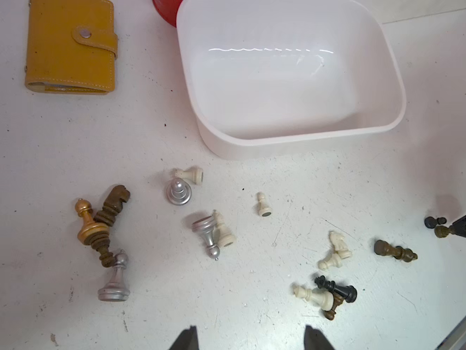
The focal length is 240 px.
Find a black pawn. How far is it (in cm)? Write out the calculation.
Pixel: (345, 290)
Edge pixels: (317, 277), (356, 297)
Span in pixels = sqrt((356 - 317)^2 + (297 - 277)^2) = 44 px
True span ≈ 4.6 cm
Depth = focal length * true span / span in pixels = 240 * 4.6 / 44 = 25.1 cm
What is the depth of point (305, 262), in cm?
27.0
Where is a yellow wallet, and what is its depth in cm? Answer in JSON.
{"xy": [72, 45], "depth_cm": 24.1}
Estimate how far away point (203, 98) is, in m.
0.279
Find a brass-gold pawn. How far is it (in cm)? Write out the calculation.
Pixel: (93, 234)
Edge pixels: (75, 210), (115, 260)
Span in pixels = sqrt((115 - 75)^2 + (260 - 210)^2) = 64 px
True span ≈ 5.8 cm
Depth = focal length * true span / span in pixels = 240 * 5.8 / 64 = 21.8 cm
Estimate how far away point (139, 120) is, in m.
0.258
